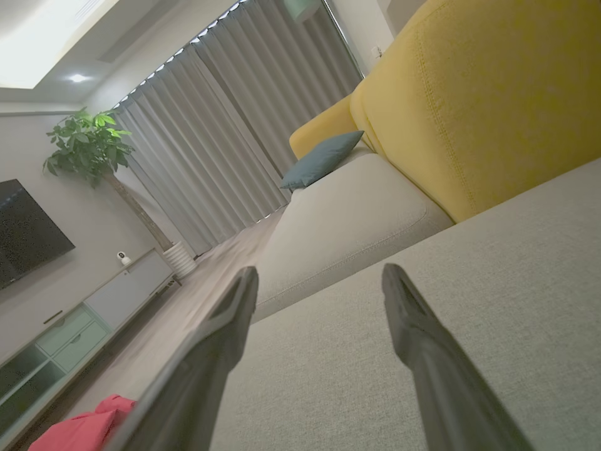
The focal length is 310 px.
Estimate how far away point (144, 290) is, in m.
2.778
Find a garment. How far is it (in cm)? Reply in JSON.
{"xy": [84, 429], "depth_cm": 40.0}
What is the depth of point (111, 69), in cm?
343.8
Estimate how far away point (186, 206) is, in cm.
406.6
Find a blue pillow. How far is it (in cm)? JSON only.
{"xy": [321, 160], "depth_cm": 173.4}
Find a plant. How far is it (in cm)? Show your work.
Pixel: (91, 144)
Opposite edges: (50, 172), (118, 128)
Span in pixels = sqrt((118 - 50)^2 + (172 - 128)^2) = 81 px
Physical span ≈ 77.9 cm
Depth = focal length * physical span / span in pixels = 310 * 77.9 / 81 = 298.1 cm
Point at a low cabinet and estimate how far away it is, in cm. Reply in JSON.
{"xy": [58, 337], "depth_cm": 199.0}
